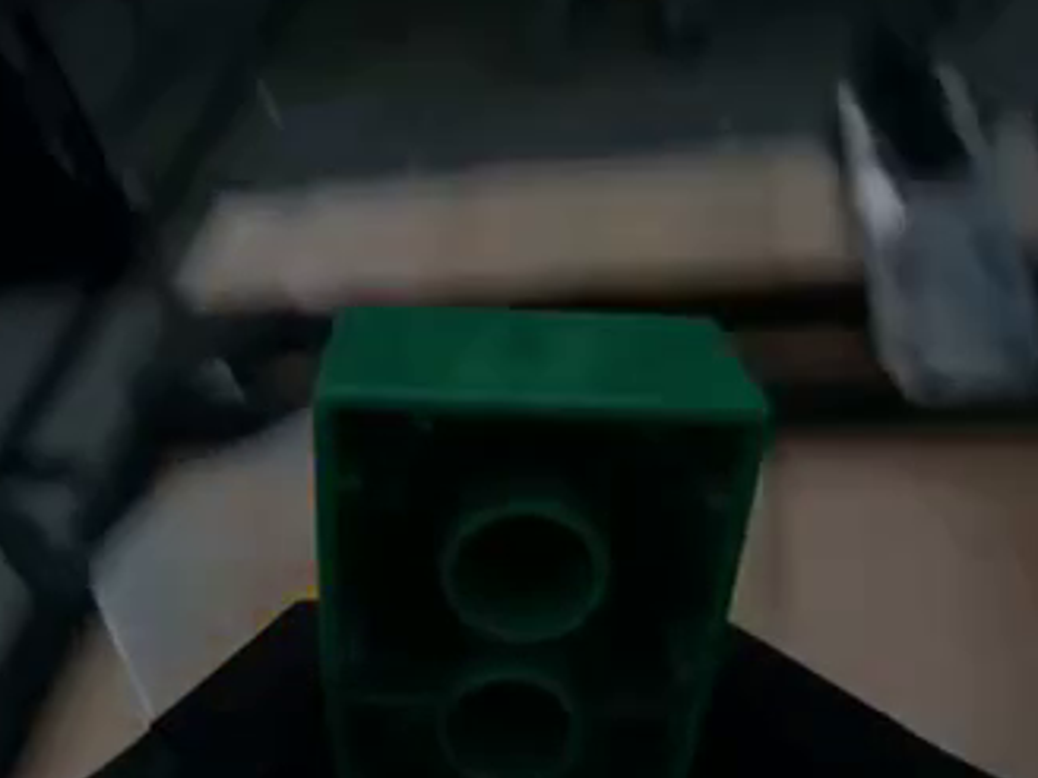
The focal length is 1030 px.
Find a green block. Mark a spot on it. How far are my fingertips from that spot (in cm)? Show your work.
Where the fingertips would meet: pixel (511, 661), depth ~ 11.0 cm
Green block: pixel (539, 438), depth ~ 7.0 cm
Forward = object depth - fingertip depth = 7.0 - 11.0 = -4.0 cm
Right of the fingertips ~ -0.2 cm
Down from the fingertips ~ -2.2 cm
Straight-line distance = sqrt(forward**2 + right**2 + down**2) = sqrt((-4.0)**2 + (-0.2)**2 + (-2.2)**2) = 4.6 cm
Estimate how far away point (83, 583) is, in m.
0.37
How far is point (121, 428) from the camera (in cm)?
41.5
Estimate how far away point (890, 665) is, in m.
0.29
